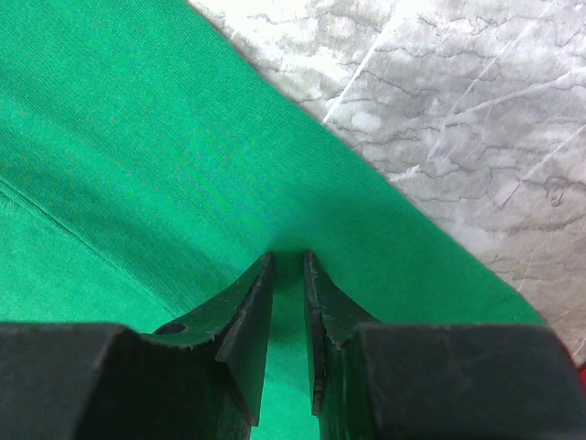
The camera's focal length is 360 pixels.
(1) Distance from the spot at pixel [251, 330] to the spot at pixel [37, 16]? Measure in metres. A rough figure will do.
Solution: 0.12
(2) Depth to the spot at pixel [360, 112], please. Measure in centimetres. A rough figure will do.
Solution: 12
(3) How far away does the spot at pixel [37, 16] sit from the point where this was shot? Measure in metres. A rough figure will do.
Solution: 0.11
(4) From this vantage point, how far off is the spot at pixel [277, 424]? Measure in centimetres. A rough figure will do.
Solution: 19
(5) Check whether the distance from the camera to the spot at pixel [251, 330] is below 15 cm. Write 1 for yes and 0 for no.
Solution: 1
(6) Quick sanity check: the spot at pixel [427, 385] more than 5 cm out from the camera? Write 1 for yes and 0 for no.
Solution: 0
